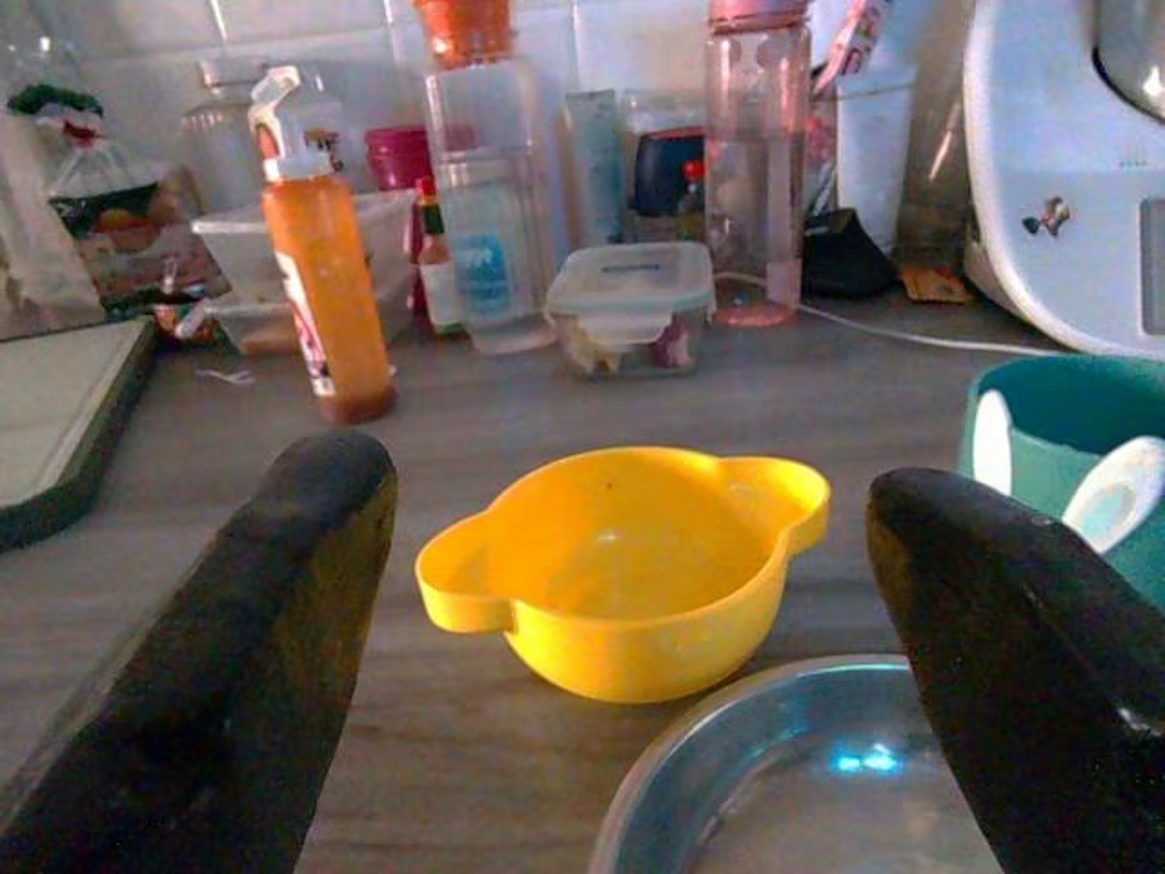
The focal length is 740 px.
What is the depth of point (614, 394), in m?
0.47
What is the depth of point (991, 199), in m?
0.44
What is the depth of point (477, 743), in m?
0.24
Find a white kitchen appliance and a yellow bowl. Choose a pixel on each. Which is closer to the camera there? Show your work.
White kitchen appliance: pixel (1065, 159), depth ≈ 43.0 cm
Yellow bowl: pixel (625, 569), depth ≈ 28.1 cm
Depths: 28.1 < 43.0
Closer to the camera: yellow bowl
